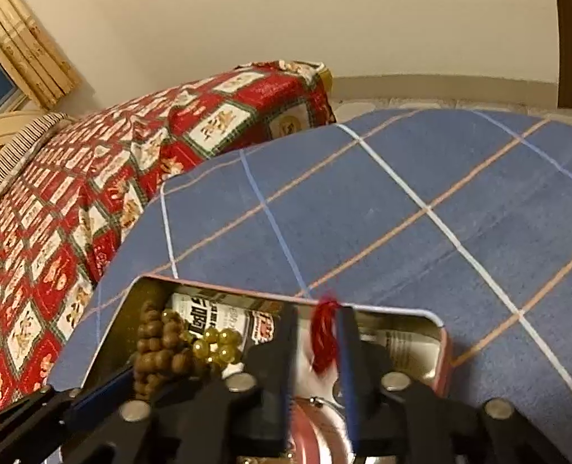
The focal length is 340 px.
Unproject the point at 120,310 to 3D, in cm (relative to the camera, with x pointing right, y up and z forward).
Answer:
(-11.3, -5.3, 20.9)

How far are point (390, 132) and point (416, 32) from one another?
1100 millimetres

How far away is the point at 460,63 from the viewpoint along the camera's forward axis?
1054 mm

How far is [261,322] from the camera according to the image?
200 mm

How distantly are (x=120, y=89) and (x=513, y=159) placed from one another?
8.102ft

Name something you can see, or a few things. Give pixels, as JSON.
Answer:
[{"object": "red tassel", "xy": [324, 335]}]

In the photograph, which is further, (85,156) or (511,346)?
(85,156)

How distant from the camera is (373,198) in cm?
22.7

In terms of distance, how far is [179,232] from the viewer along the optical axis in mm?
295

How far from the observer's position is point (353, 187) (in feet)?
0.789

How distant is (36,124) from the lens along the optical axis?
4.551ft

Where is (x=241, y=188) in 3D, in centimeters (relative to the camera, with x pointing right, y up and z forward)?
(-3.8, 3.8, 29.3)

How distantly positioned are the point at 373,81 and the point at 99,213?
4.158 feet

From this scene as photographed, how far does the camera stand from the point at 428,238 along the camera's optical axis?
0.627 ft

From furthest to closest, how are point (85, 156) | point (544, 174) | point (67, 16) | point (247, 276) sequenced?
point (67, 16)
point (85, 156)
point (247, 276)
point (544, 174)

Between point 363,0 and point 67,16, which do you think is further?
point 67,16

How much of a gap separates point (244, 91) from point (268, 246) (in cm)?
32.6

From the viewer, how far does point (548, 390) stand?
11.0 centimetres
